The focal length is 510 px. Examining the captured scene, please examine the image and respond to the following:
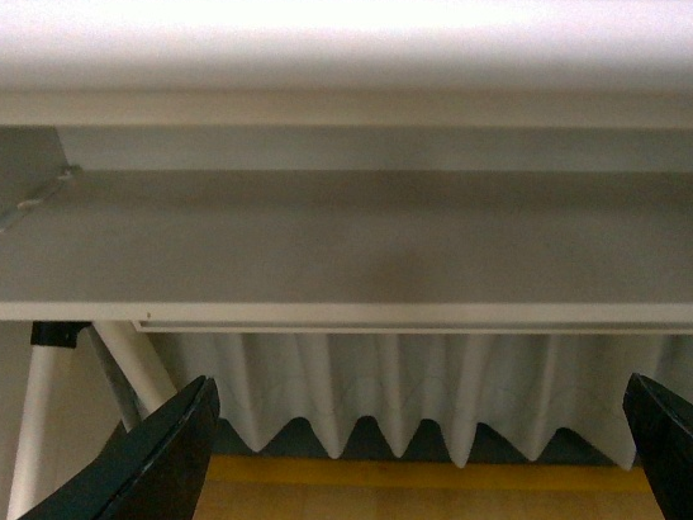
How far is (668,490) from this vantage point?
3.27 inches

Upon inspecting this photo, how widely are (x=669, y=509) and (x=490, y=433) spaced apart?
0.818 metres

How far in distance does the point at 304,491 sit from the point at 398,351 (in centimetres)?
27.1

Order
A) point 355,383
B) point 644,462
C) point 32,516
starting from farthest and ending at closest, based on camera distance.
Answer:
point 355,383, point 644,462, point 32,516

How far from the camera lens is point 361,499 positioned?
796mm

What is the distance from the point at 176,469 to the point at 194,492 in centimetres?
1.0

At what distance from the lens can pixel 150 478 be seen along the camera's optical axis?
0.075 m

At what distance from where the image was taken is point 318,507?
792 mm

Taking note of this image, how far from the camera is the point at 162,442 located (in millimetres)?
79

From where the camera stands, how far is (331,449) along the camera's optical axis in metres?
0.845

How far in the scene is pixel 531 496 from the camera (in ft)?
2.540

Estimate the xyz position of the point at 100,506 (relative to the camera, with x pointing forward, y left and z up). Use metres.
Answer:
(0.066, 0.032, -0.032)

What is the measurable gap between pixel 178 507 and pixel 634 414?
0.085 m

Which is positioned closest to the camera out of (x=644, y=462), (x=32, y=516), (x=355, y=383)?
(x=32, y=516)

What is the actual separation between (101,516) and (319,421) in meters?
0.808

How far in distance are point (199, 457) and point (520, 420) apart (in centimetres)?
83.9

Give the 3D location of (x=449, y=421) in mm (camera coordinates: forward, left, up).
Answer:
(817, -169, -266)

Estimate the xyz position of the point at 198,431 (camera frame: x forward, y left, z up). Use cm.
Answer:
(9.0, 2.6, -3.1)

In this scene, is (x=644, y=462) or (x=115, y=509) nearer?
(x=115, y=509)

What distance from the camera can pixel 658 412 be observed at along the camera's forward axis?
85 mm

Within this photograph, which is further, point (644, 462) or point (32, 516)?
point (644, 462)

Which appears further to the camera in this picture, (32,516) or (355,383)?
(355,383)

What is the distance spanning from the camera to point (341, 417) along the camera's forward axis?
2.699ft
